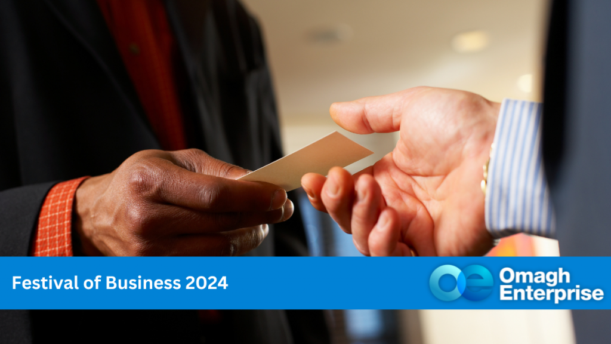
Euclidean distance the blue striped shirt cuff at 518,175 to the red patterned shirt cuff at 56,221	312 millimetres
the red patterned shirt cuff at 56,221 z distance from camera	294 millimetres
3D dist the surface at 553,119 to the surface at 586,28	34 millimetres
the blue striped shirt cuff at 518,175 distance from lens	263 millimetres
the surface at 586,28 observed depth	151 millimetres
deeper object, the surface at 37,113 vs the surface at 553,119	The surface at 37,113
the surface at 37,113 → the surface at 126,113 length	74 millimetres
